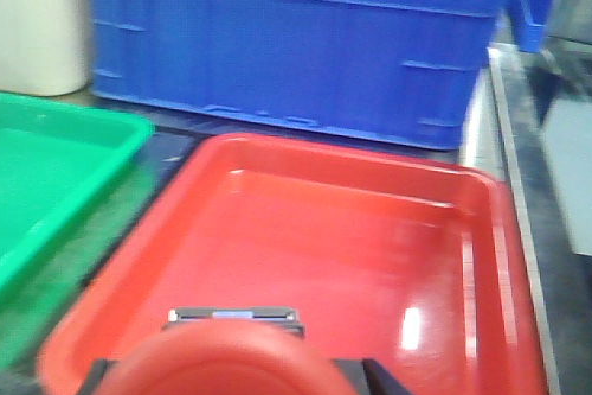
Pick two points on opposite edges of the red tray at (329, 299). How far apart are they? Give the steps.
Actual size ≈ 26.6 cm
Edge pixels: (105, 265), (535, 331)
Size in the image = √((535 - 105)² + (331 - 265)²) = 435 px
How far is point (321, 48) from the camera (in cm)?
57.1
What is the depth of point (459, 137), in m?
0.585
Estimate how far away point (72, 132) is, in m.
0.582
